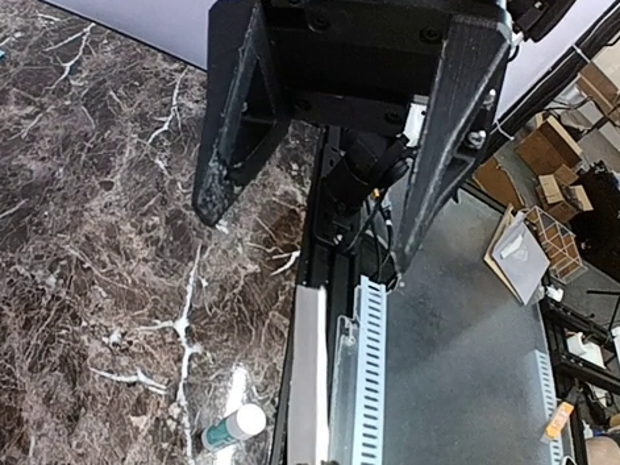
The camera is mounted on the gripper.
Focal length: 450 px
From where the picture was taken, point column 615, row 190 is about 3.01 m away.
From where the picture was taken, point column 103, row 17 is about 0.65 m away.
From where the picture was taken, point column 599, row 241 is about 3.01 m away.
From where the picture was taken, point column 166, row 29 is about 0.67 m away.
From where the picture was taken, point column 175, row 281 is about 0.44 m away.
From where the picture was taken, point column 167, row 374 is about 0.38 m away.
